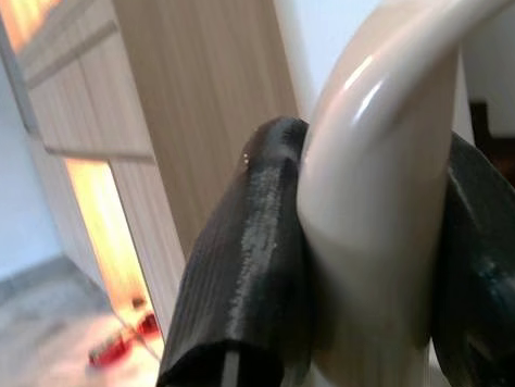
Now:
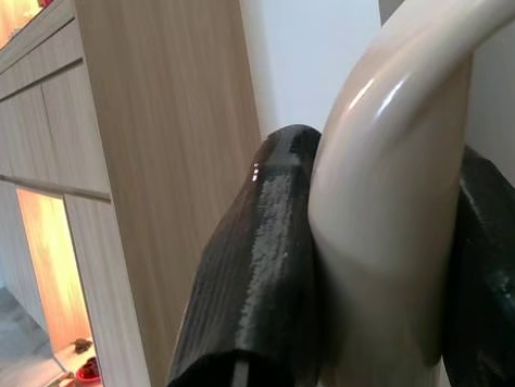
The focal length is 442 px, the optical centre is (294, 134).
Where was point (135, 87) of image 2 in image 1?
[168, 50]
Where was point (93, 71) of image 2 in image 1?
[127, 36]
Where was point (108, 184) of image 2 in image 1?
[149, 142]
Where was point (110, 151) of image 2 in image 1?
[149, 114]
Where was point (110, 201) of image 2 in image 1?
[153, 160]
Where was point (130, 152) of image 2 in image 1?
[169, 114]
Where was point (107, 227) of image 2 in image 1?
[152, 187]
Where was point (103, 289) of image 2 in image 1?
[154, 246]
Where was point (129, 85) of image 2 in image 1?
[163, 48]
